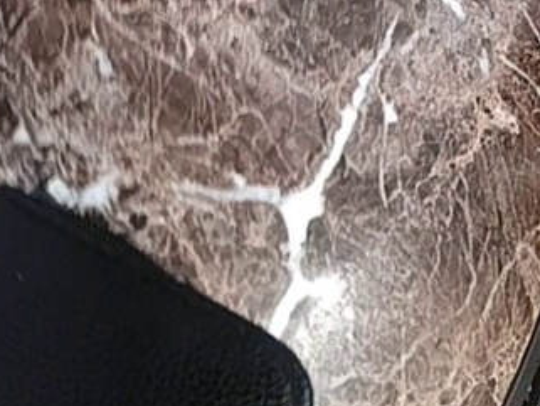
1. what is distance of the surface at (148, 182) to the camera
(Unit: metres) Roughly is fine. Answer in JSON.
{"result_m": 0.18}
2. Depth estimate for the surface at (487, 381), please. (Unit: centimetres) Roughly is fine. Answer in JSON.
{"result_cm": 21}
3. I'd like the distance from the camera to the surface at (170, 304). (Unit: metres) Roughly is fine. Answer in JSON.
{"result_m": 0.12}
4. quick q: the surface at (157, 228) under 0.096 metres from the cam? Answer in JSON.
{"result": false}
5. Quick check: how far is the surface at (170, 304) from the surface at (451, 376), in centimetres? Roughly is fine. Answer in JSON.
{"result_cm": 13}
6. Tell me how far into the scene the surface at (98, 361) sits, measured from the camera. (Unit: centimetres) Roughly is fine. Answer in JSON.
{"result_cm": 12}
